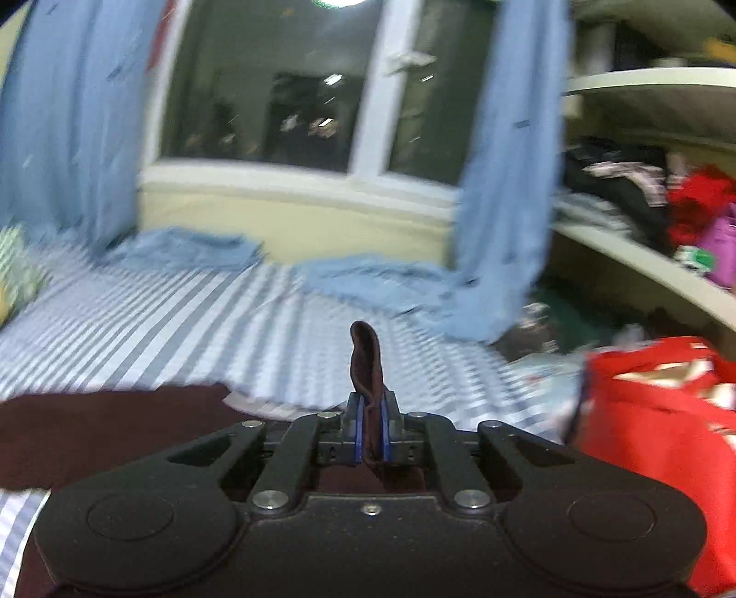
Input: The spot at pixel x=407, y=213 or the red bag at x=652, y=441, which one's closer?
Output: The red bag at x=652, y=441
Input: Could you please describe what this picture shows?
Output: A robot gripper holds up part of a dark maroon fabric item over a bed with a blue-and-white sheet, with a curtained window behind it and shelves of clothes to the right.
Input: What's the camera's distance to the spot at pixel x=564, y=276?
Output: Roughly 47.3 inches
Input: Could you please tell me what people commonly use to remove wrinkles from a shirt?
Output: A clothes iron
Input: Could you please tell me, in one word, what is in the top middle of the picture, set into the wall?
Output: Window
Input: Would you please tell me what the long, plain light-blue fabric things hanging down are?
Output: Curtains
